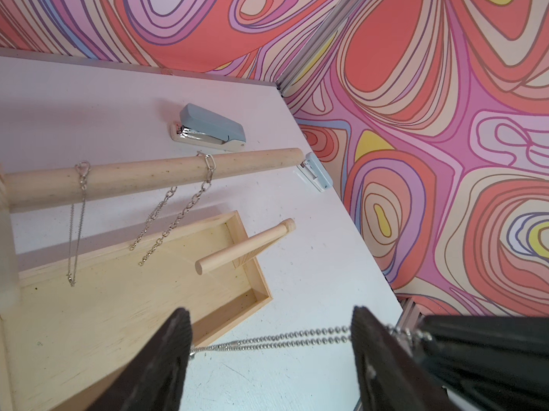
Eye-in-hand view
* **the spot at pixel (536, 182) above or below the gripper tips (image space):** above
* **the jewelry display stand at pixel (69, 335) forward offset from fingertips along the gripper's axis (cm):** 11.4
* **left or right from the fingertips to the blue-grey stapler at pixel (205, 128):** left
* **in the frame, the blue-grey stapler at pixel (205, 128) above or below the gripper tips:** above
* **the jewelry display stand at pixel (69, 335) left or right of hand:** left
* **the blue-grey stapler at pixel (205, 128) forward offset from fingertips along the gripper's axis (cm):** 40.9
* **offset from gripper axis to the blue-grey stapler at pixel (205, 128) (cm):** left: 12.0, then down: 5.5
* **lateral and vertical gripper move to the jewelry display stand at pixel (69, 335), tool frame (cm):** left: 21.6, then down: 18.1
